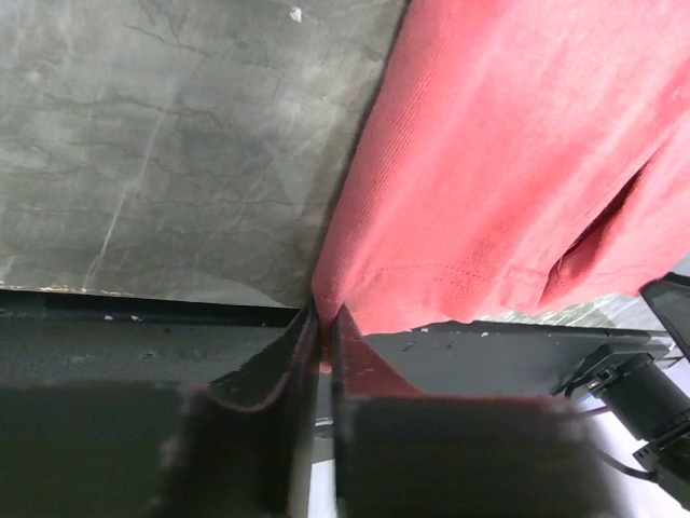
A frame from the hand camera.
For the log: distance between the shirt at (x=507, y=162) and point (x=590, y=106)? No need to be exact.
3 centimetres
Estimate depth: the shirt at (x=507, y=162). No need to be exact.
13 centimetres
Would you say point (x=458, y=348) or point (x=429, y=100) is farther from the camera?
point (x=458, y=348)
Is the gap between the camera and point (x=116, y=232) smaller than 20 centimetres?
yes
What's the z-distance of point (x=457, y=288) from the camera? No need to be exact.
16 centimetres
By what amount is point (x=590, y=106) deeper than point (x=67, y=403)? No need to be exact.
9 centimetres
